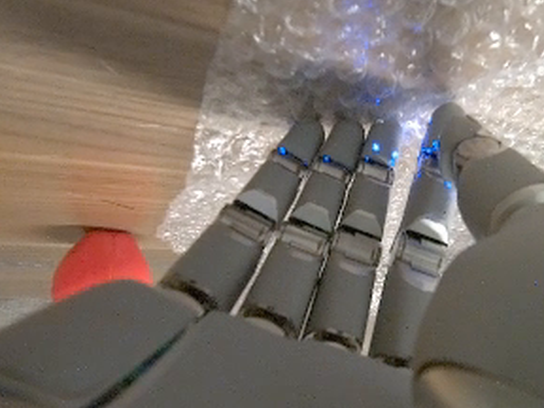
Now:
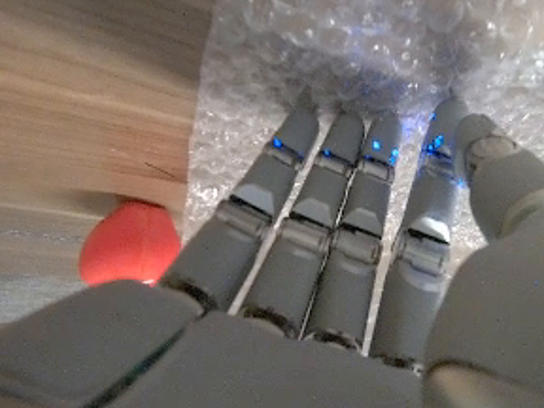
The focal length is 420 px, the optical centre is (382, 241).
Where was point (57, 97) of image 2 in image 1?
[12, 158]
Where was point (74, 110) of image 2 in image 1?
[29, 166]
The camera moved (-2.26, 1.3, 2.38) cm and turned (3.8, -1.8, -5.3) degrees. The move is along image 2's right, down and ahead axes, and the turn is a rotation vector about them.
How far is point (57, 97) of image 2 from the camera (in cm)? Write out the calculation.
Same point in image 1: (12, 158)
Lens distortion: small, but non-square pixels can throw off triangulation
Depth ~ 13.3 cm
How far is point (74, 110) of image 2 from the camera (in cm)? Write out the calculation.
Same point in image 1: (29, 166)
Lens distortion: small, but non-square pixels can throw off triangulation
Depth ~ 13.9 cm
